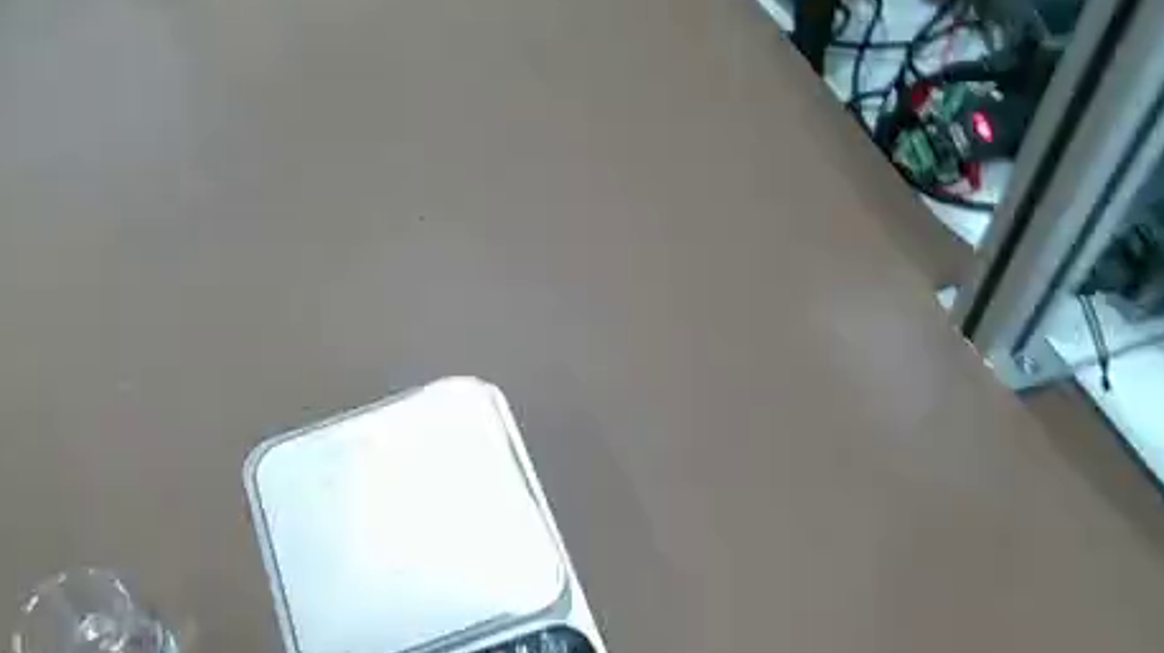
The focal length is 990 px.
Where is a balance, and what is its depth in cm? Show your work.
Pixel: (446, 649)
Endpoints: (283, 632), (559, 537)
Span in pixels = √((559 − 283)² + (632 − 537)²) = 292 px
Real span ≈ 14.4 cm
Depth = focal length × real span ÷ span in pixels = 990 × 14.4 ÷ 292 = 48.8 cm
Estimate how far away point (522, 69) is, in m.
0.73
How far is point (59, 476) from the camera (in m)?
0.59
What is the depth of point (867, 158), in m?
0.64
